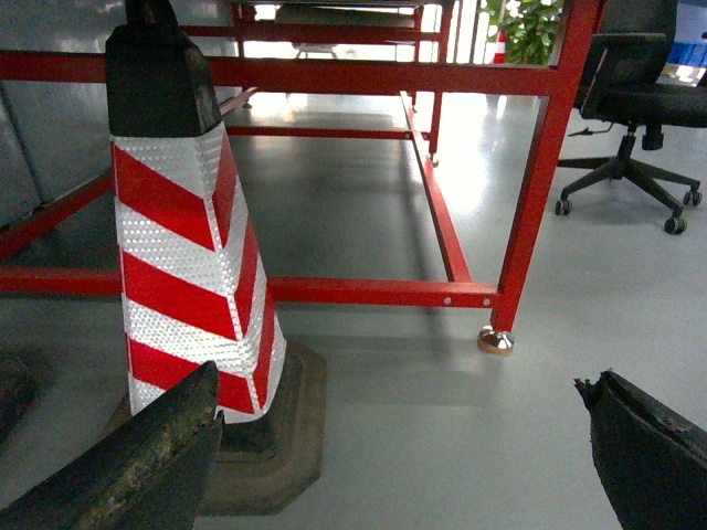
Query: Is the spot at pixel (249,455) more distant from the camera than 10 inches? Write 1 for yes and 0 for no.
Result: 1
Query: What is the depth value of the spot at pixel (177,57)?
Result: approximately 18.4 inches
Query: quick check: the black wheeled office chair @ (635,122) or the spot at pixel (293,512) closer to cam?
Result: the spot at pixel (293,512)
Query: Let me know the depth of the spot at pixel (144,54).
Result: approximately 18.1 inches
